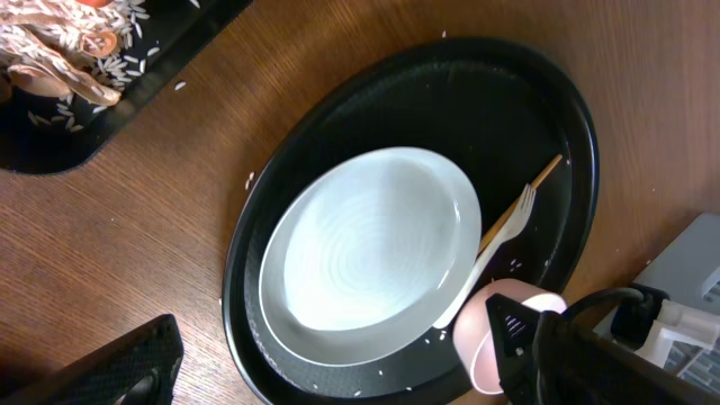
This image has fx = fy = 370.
To aim at the black tray near column 468, row 99, where should the TCP go, across and up or down? Answer in a sentence.
You point straight at the black tray near column 468, row 99 after moving 81 mm right and 21 mm up.
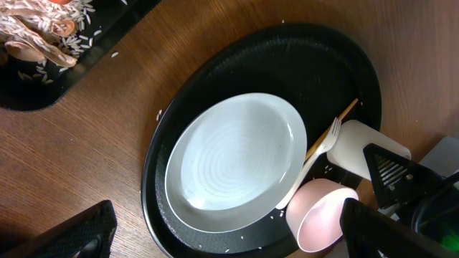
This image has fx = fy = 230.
To aim at the black tray near column 297, row 61, where should the TCP go, across and up or down? Answer in a sentence.
You point straight at the black tray near column 297, row 61 after moving 79 mm right and 23 mm up.
